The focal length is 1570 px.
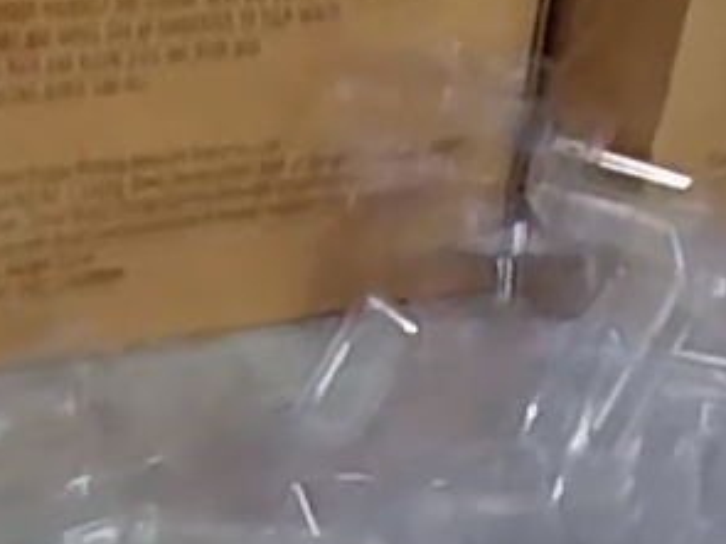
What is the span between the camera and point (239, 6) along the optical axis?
604mm

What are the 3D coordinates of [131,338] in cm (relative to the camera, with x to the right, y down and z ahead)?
(-9.7, 2.8, 65.3)

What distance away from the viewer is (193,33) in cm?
59.9

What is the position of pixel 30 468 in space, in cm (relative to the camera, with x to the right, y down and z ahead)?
(-12.1, 7.2, 57.2)

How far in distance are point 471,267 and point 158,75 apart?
15.5 centimetres

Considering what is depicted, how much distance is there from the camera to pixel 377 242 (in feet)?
2.161

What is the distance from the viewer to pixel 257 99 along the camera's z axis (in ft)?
2.058

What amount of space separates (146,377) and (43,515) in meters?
0.097

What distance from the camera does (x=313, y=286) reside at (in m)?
0.674

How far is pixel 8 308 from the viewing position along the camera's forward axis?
0.621 m

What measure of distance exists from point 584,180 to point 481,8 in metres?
0.087

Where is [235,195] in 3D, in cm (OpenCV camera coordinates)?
(-5.3, -3.2, 64.7)

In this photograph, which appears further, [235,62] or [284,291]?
[284,291]

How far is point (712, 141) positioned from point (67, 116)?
0.268 meters

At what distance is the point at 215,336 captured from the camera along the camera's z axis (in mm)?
670

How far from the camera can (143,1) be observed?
1.911 feet

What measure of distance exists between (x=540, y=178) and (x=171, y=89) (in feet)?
0.489

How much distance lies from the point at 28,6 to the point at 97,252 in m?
0.111

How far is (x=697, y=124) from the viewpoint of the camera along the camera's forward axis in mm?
653
